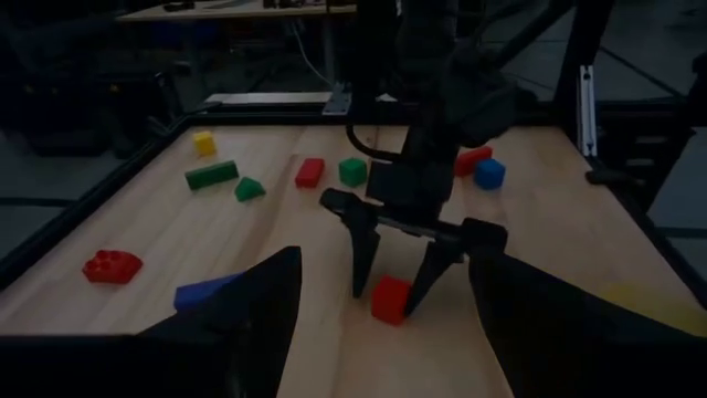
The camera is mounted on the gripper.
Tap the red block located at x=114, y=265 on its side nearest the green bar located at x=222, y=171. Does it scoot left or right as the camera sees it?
left

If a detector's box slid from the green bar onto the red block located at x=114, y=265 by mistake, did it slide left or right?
left

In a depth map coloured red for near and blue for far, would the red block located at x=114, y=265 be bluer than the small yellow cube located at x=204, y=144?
no

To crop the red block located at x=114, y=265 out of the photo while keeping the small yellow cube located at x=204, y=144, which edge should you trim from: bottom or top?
bottom

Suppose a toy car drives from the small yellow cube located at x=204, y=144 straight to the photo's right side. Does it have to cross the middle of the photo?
yes

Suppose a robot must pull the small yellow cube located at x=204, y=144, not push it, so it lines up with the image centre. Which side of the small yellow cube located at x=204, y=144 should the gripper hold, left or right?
right

